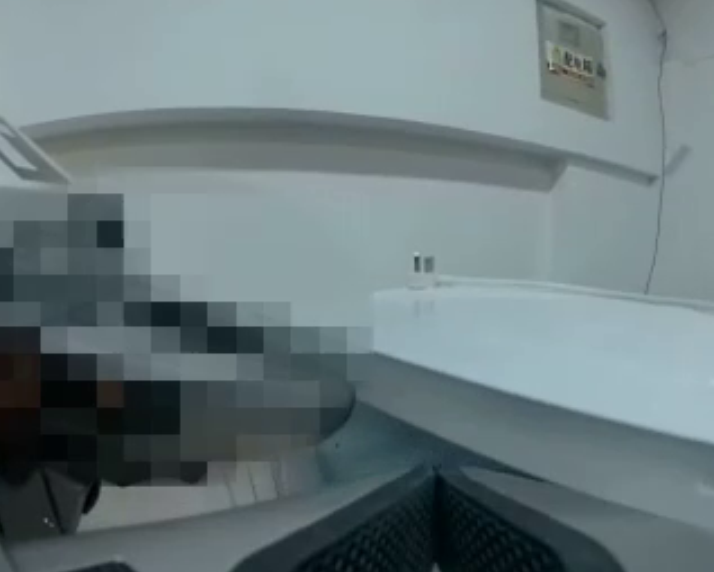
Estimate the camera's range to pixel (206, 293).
roughly 1143mm
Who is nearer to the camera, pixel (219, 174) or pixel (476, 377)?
pixel (476, 377)
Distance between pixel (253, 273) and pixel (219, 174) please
roughly 343mm
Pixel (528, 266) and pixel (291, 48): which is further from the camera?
pixel (528, 266)
